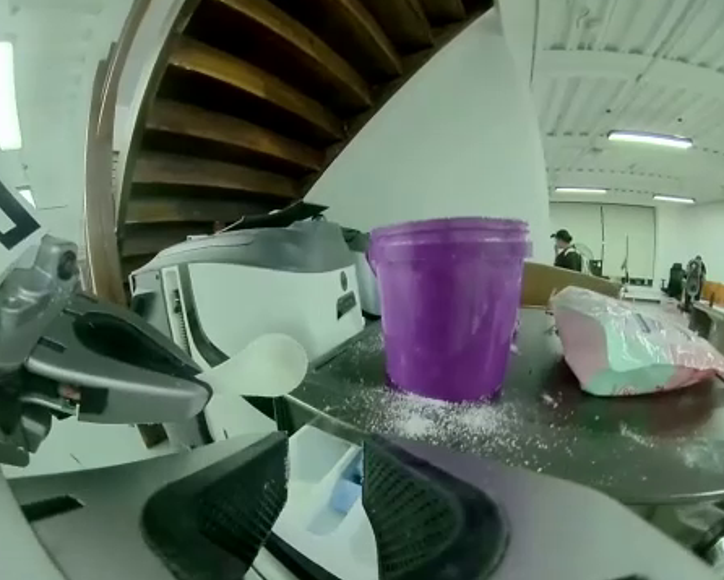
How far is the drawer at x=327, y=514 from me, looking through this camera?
The drawer at x=327, y=514 sits about 16.0 centimetres away.
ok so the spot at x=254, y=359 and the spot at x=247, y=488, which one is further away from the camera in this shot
The spot at x=254, y=359 is further.
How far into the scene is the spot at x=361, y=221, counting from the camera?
Roughly 173.1 centimetres.
